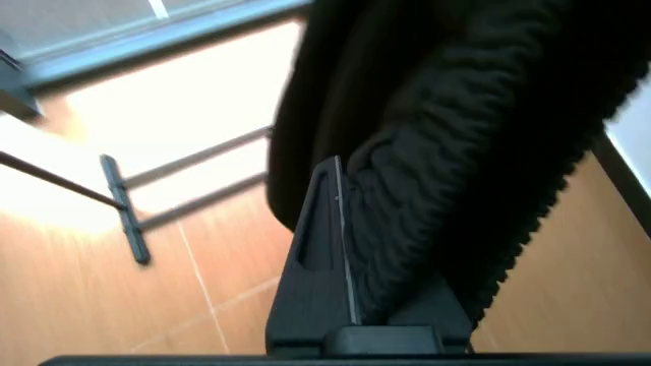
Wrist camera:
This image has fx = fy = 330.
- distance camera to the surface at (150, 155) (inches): 44
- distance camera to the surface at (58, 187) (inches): 42
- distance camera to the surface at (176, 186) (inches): 44
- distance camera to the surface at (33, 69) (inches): 43
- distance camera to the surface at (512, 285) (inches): 46
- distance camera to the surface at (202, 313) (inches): 41
